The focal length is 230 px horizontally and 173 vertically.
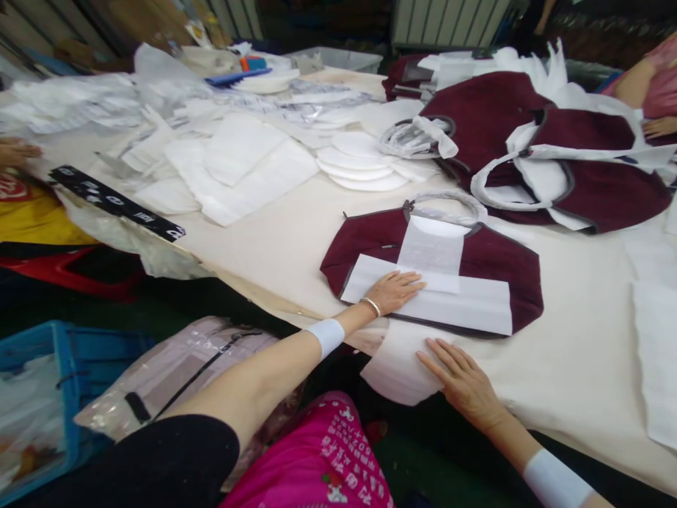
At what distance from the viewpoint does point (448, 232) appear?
55.8cm

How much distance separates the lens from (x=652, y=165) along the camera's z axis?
1.810 feet

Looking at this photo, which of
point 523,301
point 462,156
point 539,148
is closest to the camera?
point 523,301

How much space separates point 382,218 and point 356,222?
0.072 metres

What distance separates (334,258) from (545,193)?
24.48 inches

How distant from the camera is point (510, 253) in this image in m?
0.502

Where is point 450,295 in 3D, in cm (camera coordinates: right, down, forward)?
(24.0, 11.8, 46.5)

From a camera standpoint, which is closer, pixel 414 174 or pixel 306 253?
pixel 306 253

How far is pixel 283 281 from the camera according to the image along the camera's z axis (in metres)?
0.562

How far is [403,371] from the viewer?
1.327 feet

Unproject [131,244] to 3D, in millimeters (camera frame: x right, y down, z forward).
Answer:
(-666, -43, 831)

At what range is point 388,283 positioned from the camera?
1.568 ft

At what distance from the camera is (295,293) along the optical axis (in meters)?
0.545

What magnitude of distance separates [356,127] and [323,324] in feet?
3.432

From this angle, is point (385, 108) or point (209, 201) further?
point (385, 108)

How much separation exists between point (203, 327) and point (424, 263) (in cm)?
67.4

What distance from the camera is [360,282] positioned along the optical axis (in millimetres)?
499

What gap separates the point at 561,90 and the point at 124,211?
56.70 inches

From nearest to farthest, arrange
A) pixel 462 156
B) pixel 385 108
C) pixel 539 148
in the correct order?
1. pixel 539 148
2. pixel 462 156
3. pixel 385 108

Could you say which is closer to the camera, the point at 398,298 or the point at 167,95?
the point at 398,298

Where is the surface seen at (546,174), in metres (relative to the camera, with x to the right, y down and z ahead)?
(0.579, -0.291, 0.566)

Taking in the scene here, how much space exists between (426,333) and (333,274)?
0.246m

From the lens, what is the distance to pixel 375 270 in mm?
515
